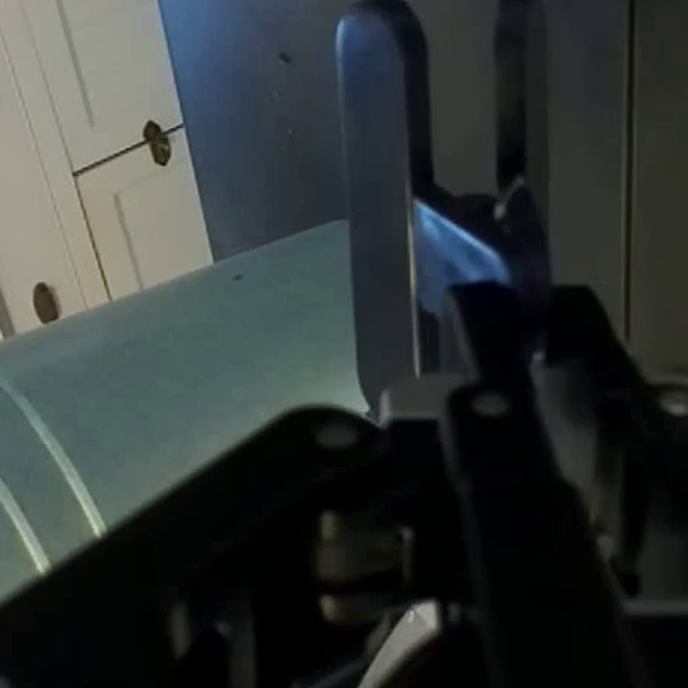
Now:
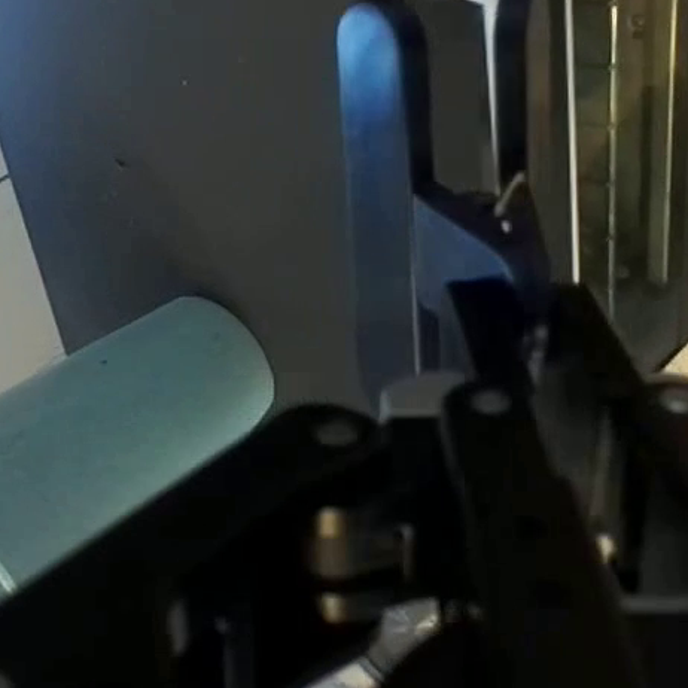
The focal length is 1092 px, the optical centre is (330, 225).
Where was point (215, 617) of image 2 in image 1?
on the gripper
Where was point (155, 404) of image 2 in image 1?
[287, 332]
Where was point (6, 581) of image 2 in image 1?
[85, 508]
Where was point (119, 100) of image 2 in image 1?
out of view
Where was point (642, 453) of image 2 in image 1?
on the gripper
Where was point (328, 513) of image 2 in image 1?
on the gripper
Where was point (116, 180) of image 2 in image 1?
[277, 80]
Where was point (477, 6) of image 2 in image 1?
out of view
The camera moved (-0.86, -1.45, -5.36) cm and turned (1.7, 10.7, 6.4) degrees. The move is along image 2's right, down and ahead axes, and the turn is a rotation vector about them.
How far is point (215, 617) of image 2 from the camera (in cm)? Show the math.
Same point in image 1: it moves with the camera, so can't triangulate
Depth by eye ≈ 9.8 cm
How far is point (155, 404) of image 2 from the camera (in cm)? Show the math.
Same point in image 1: (287, 332)
Lens distortion: small
Corrected for the turn = (287, 332) rotated by (-1.7, -10.7, -6.4) degrees = (93, 384)
Disparity in x = 93 − 155 = -62 px
Pixels from centre = 93 − 330 = -237 px
Depth = (focal length × move right − pixels from centre × move ahead) / disparity = (1092 × (-0.86) − (-237) × (-5.36)) / (-62) = (-939.12 − 1270.32) / (-62) = -2209.44 / (-62) = 35.6 cm
